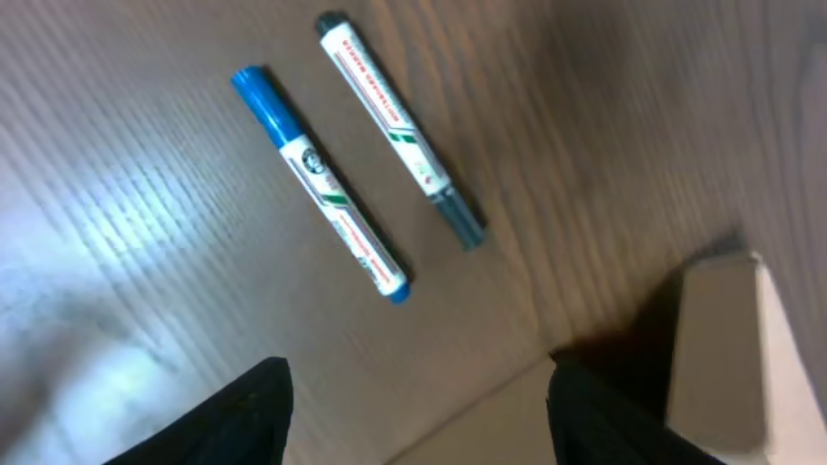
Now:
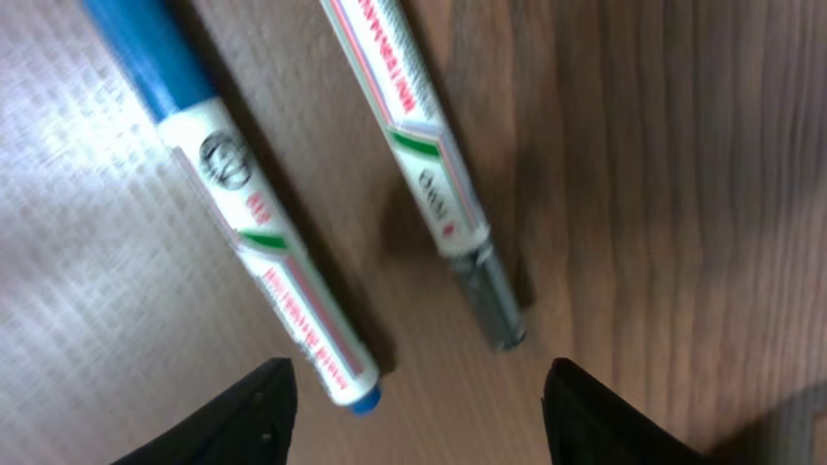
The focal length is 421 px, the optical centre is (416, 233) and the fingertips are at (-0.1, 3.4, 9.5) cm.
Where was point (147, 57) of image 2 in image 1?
[272, 119]
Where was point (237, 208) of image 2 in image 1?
[321, 183]
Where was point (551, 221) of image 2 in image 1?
[485, 173]
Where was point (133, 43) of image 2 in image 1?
[266, 114]
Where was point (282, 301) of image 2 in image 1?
[349, 231]
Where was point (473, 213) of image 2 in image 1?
[439, 169]
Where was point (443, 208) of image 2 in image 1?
[423, 168]
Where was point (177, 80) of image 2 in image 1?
[286, 128]
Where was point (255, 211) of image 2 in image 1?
[330, 183]
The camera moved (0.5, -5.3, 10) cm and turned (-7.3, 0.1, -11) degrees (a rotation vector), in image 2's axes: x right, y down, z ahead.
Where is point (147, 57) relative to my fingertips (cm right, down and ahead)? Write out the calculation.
Match in image 1: (272, 119)
Lens distortion: small
Corrected for the turn = (272, 119) rotated by (7.3, -0.1, 11) degrees = (295, 32)
Shift in x = 295 − 147 = 148 px
Pixels from centre = 295 − 416 = -121 px
Depth = (focal length × move right − pixels from centre × move ahead) ÷ shift = (421 × 0.5 − (-121) × 10) ÷ 148 = (210.5 − (-1210)) ÷ 148 = 1420.5 ÷ 148 = 9.6 cm
Right of the camera = (x − centre x) × depth ÷ focal length = (147 − 416) × 9.6 ÷ 421 = -6.1 cm
Down from the camera = (y − centre y) × depth ÷ focal length = (57 − 233) × 9.6 ÷ 421 = -4.0 cm
From the fingertips = (right, down, depth) − fingertips = (-6.1, -4.0, 9.6) − (-0.1, 3.4, 9.5) = (-6.0, -7.4, 0.1) cm
Between the fingers? no
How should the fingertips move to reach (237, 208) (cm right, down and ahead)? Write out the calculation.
Match in image 1: (321, 183)
Lens distortion: small
Corrected for the turn = (321, 183) rotated by (7.3, -0.1, 11) degrees = (335, 110)
Shift in x = 335 − 237 = 98 px
Pixels from centre = 335 − 416 = -81 px
Depth = (focal length × move right − pixels from centre × move ahead) ÷ shift = (421 × 0.5 − (-81) × 10) ÷ 98 = (210.5 − (-810)) ÷ 98 = 1020.5 ÷ 98 = 10.4 cm
Right of the camera = (x − centre x) × depth ÷ focal length = (237 − 416) × 10.4 ÷ 421 = -4.4 cm
Down from the camera = (y − centre y) × depth ÷ focal length = (208 − 233) × 10.4 ÷ 421 = -0.6 cm
From the fingertips = (right, down, depth) − fingertips = (-4.4, -0.6, 10.4) − (-0.1, 3.4, 9.5) = (-4.3, -4.0, 0.9) cm
Between the fingers? no
